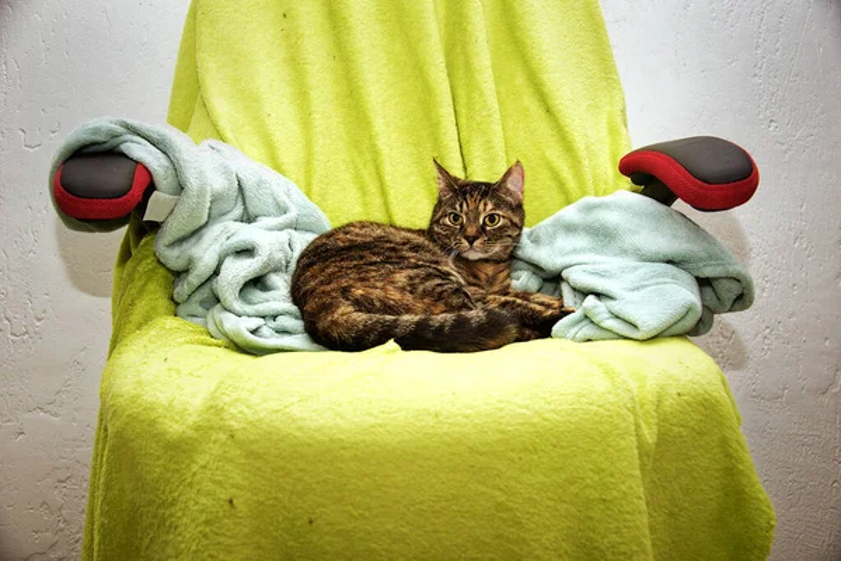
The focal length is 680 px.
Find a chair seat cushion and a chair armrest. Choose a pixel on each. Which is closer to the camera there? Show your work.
Chair seat cushion: pixel (411, 449), depth ≈ 50.8 cm
Chair armrest: pixel (694, 173), depth ≈ 65.4 cm
Depths: 50.8 < 65.4
Closer to the camera: chair seat cushion
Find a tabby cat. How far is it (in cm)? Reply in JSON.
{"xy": [426, 276], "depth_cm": 80.2}
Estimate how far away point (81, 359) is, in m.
1.019
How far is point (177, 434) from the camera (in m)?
0.527
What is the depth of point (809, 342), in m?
1.055
